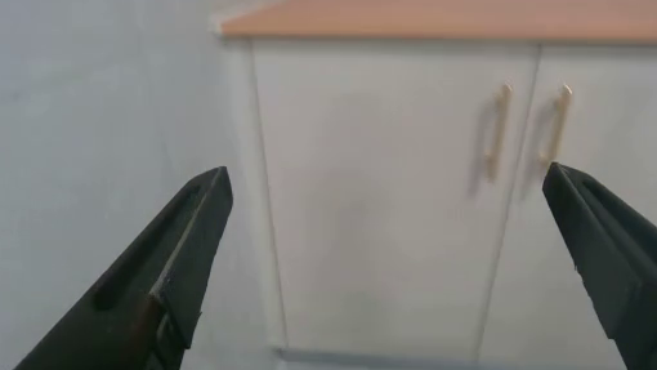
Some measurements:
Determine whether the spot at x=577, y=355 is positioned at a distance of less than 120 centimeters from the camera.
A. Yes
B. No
A.

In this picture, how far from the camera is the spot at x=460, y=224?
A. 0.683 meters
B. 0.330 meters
A.

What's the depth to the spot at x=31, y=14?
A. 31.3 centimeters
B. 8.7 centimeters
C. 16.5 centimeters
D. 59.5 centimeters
A.

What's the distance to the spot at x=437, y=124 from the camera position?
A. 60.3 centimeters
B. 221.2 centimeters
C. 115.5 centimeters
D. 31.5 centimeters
A.

